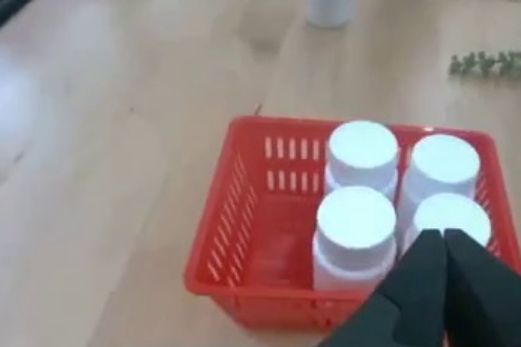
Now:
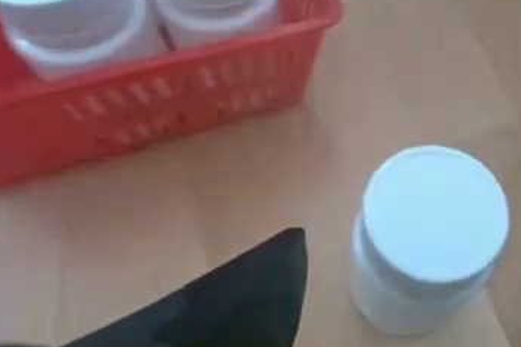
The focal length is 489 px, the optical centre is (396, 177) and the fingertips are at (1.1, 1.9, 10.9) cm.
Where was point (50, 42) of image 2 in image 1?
[339, 264]
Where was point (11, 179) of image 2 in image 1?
[263, 326]
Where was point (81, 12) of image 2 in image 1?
[368, 254]
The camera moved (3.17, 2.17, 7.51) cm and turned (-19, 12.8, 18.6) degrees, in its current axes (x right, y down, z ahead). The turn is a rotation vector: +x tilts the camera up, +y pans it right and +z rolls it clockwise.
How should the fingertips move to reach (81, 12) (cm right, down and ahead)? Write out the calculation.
In image 1: (368, 254)
Lens distortion: small
Without the rotation = (368, 254) rotated by (19, -12.8, -18.6) degrees = (257, 116)
Disparity in x = 257 - 81 = 176 px
Pixels from centre = 257 - 396 = -139 px
Depth = (focal length * move right - pixels from centre * move ahead) / disparity = (489 * 3.17 - (-139) * 7.51) / 176 = (1550.13 - (-1043.89)) / 176 = 2594.02 / 176 = 14.7 cm
Right of the camera = (x - centre x) * depth / focal length = (81 - 396) * 14.7 / 489 = -9.5 cm
Down from the camera = (y - centre y) * depth / focal length = (12 - 177) * 14.7 / 489 = -5.0 cm
From the fingertips = (right, down, depth) - fingertips = (-9.5, -5.0, 14.7) - (1.1, 1.9, 10.9) = (-10.6, -6.9, 3.8) cm
Is that point where the fingertips would close? no
